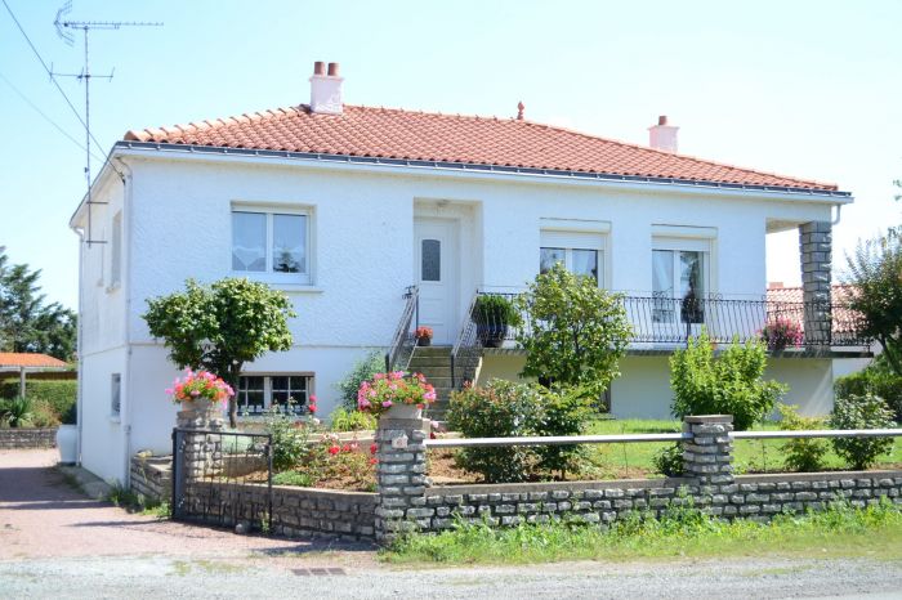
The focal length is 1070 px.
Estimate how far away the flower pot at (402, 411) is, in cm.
1088.3
